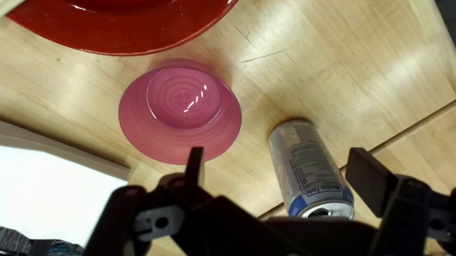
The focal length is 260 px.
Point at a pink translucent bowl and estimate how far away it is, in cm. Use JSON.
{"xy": [181, 106], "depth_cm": 29.8}
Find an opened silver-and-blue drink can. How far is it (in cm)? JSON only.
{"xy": [309, 167], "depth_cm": 25.6}
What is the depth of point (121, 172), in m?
0.327
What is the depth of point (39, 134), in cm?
30.5
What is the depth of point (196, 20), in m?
0.220
